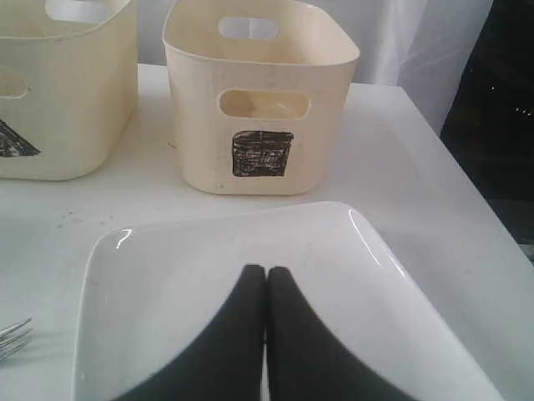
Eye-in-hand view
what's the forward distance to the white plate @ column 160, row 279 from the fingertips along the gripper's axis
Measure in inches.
7.3 inches

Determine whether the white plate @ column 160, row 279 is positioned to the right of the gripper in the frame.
Nope

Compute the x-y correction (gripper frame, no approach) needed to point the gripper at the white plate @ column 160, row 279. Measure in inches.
Left 3.3 inches, down 4.7 inches

